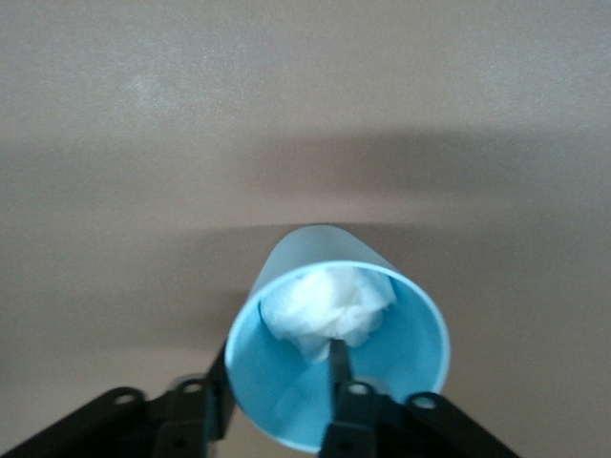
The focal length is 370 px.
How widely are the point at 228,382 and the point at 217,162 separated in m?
0.107

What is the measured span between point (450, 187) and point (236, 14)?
0.135m

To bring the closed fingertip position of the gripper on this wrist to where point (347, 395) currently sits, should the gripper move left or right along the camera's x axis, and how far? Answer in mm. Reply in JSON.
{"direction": "right", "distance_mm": 23}

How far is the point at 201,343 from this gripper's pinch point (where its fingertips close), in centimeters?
7.6

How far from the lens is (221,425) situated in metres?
0.129

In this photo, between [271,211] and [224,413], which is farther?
[271,211]

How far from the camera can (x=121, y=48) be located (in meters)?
0.173

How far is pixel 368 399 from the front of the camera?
112mm

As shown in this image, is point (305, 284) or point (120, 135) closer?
point (305, 284)

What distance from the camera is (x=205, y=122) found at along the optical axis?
0.183 meters

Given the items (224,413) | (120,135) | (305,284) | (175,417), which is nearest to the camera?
(175,417)

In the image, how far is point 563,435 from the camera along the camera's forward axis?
242 mm

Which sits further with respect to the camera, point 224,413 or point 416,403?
point 224,413

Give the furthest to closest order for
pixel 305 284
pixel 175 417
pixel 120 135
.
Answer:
pixel 120 135 → pixel 305 284 → pixel 175 417

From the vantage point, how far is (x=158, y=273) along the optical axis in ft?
0.675

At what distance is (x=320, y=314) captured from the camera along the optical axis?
0.163 metres

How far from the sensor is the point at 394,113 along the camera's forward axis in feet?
0.600

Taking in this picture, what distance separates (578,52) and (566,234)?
92mm

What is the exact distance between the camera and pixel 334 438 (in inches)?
3.44

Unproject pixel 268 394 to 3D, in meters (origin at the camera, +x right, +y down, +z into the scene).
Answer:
(-0.015, 0.063, 0.143)

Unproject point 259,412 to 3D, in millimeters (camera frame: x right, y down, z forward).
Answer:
(-18, 65, 134)

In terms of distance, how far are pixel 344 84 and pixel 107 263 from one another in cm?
15.8

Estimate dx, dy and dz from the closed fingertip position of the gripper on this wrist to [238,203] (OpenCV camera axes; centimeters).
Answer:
(-2.7, -7.8, 3.1)

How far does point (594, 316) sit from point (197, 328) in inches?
9.22

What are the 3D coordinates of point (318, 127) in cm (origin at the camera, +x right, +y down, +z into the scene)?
(0.5, -5.3, 18.4)

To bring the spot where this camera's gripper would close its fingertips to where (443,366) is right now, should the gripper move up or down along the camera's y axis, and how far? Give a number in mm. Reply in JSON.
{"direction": "up", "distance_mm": 18}

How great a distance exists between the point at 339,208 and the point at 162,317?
0.392ft
